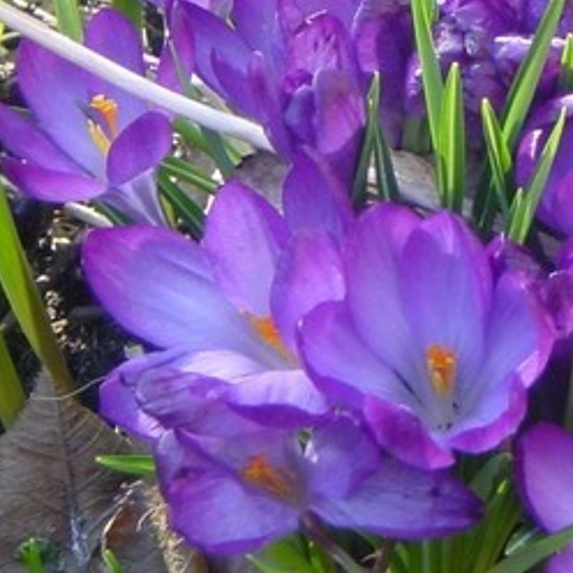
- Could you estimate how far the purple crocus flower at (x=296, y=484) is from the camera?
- 50.2 cm
